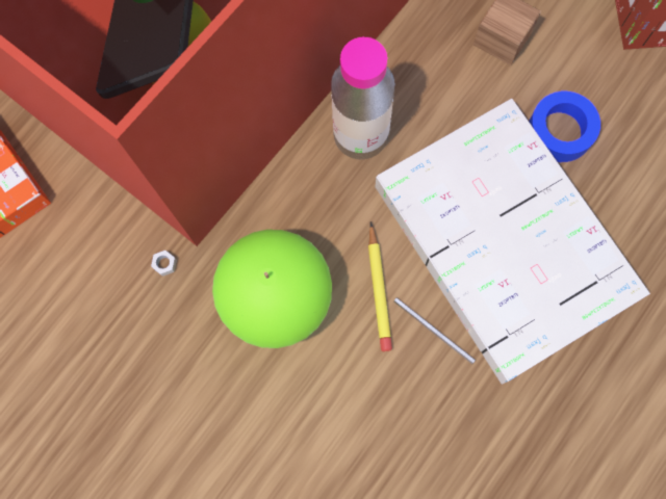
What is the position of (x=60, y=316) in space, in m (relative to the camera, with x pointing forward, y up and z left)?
(0.609, -0.050, 0.205)

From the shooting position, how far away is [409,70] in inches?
25.67

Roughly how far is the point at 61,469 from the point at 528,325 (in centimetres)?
34.9

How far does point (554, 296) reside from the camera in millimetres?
579

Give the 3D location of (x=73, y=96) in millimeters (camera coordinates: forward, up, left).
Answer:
(412, 78, 132)

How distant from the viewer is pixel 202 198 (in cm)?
56.1

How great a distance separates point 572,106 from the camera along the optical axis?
62.5 cm

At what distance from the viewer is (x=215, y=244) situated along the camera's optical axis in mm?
620

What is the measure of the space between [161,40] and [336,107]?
0.415 feet

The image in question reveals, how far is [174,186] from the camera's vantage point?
50.7 centimetres

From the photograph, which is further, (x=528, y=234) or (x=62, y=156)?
(x=62, y=156)

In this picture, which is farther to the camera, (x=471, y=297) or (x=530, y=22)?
(x=530, y=22)

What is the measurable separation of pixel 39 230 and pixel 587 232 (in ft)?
1.359

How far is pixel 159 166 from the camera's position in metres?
0.470

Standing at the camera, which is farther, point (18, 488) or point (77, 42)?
point (77, 42)

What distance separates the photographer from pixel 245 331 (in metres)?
0.545

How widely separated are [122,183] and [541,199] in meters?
0.312

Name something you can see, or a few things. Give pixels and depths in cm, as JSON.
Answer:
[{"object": "nut", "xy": [159, 258], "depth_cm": 61.4}, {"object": "bottle", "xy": [362, 99], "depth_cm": 53.7}, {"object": "pen", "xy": [379, 292], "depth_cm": 60.0}]
